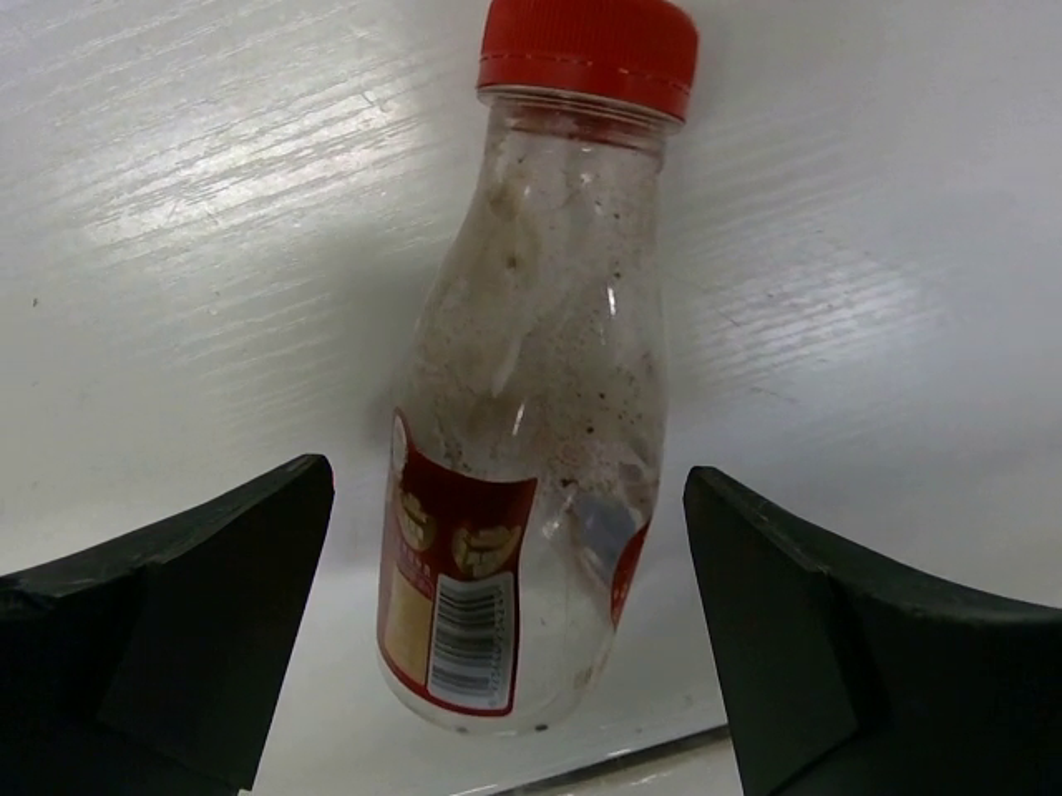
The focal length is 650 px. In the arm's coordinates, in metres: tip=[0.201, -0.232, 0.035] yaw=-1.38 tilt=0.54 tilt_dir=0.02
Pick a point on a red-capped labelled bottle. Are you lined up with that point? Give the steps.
Red-capped labelled bottle: at (533, 398)
Spot straight below the gripper: (504, 476)
Gap right in the picture ≈ 0.005 m
Gap up in the picture ≈ 0.027 m
Picture right, in the arm's axes = (cos(yaw), sin(yaw)) = (cos(-1.38), sin(-1.38)) = (0.190, -0.982)
Picture up, in the arm's axes = (-sin(yaw), cos(yaw)) = (0.982, 0.190)
Move = gap right × picture right + gap up × picture up = 0.005 × (0.190, -0.982) + 0.027 × (0.982, 0.190) = (0.027, 0.000) m
Goal = tip + move = (0.201, -0.232) + (0.027, 0.000) = (0.228, -0.232) m
Length of the move = √(0.027² + 0.000²) = 0.027 m
Lined up (within 0.02 m)? 0.027 ≥ 0.02, so no
